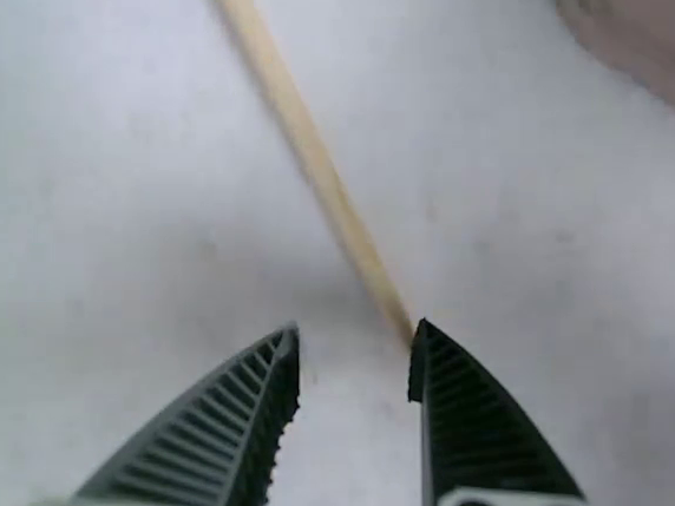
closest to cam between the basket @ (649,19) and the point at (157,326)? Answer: the basket @ (649,19)
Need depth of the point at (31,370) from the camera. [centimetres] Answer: 14.0 cm
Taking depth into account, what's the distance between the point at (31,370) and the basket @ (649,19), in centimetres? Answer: 16.8 cm
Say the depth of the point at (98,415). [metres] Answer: 0.142 m
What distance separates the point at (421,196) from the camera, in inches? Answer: 5.1 in
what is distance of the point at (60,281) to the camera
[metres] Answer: 0.135 m
